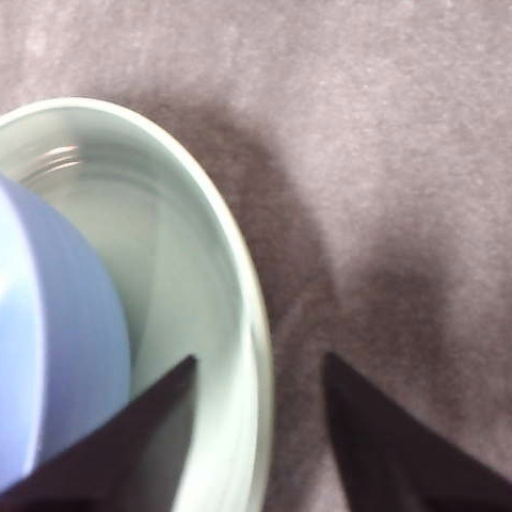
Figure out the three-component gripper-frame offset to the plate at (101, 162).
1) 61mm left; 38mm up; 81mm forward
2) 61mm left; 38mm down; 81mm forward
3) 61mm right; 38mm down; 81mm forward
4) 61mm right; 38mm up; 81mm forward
1
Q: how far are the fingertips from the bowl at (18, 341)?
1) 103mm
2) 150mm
1
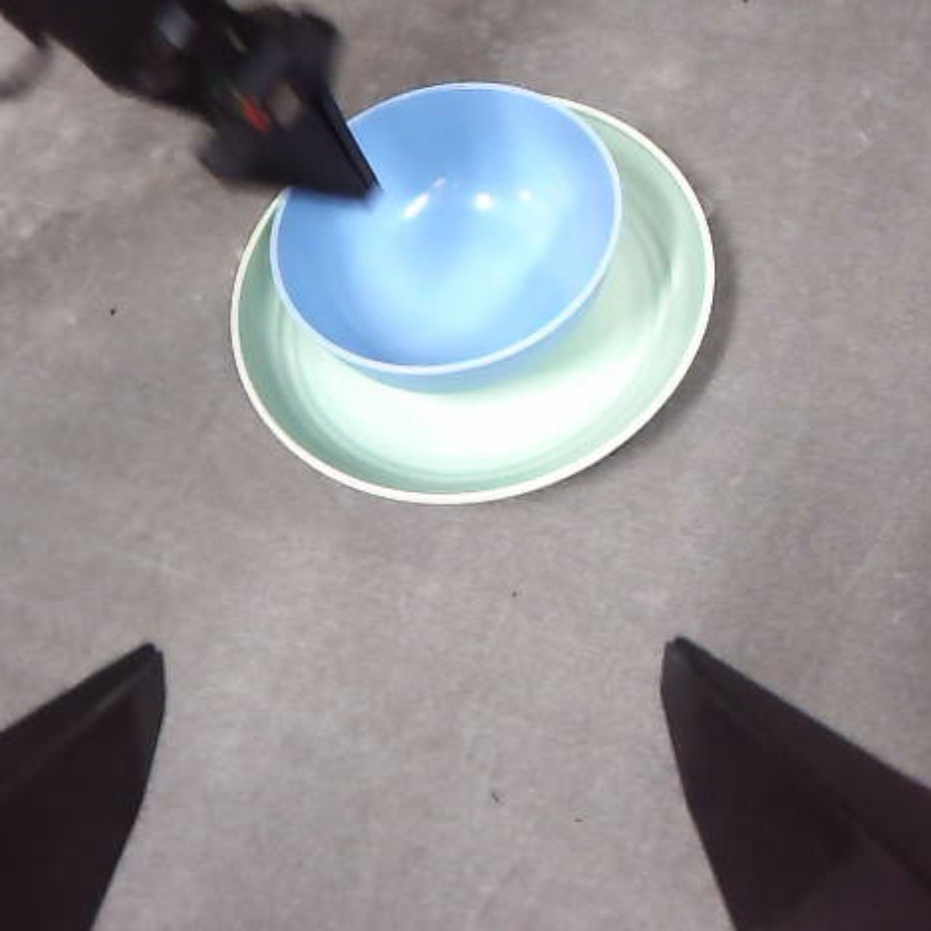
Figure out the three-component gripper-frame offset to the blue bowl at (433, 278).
9mm right; 1mm up; 296mm forward
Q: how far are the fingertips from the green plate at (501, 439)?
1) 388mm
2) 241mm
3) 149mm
2
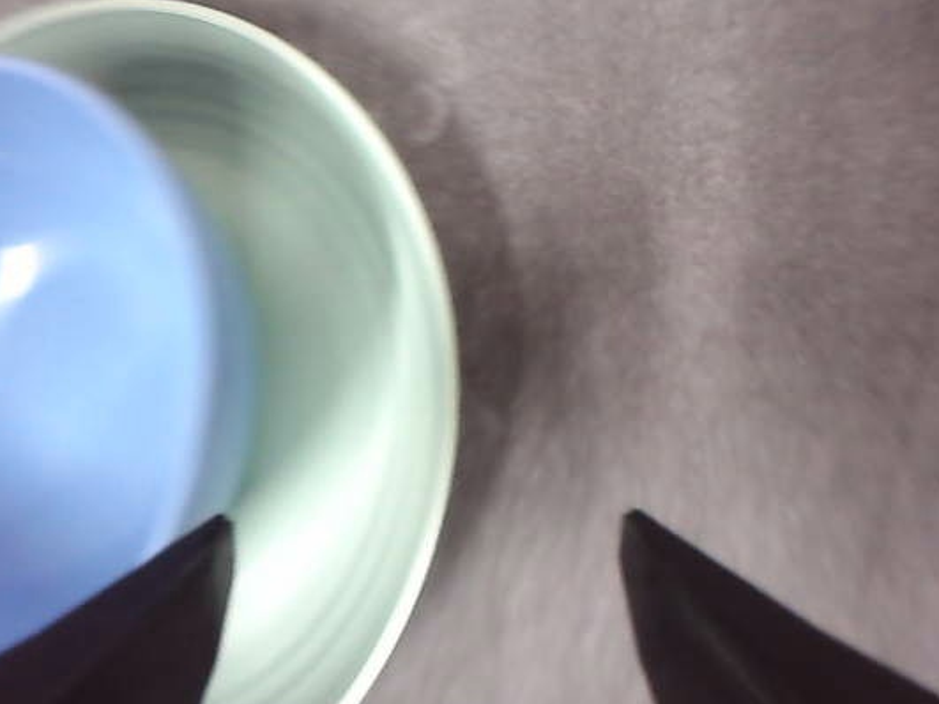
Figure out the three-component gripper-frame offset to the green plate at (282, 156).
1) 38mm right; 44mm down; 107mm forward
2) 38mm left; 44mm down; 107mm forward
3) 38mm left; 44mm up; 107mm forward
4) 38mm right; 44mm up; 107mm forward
3
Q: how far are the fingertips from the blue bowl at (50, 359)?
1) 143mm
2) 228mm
1
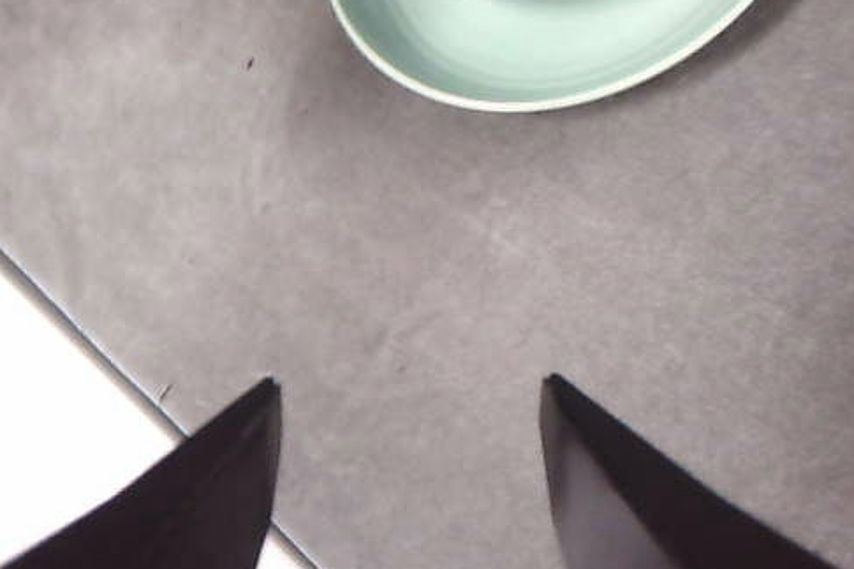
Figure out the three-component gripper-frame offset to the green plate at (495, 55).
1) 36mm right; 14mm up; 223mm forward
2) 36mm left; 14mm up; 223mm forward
1
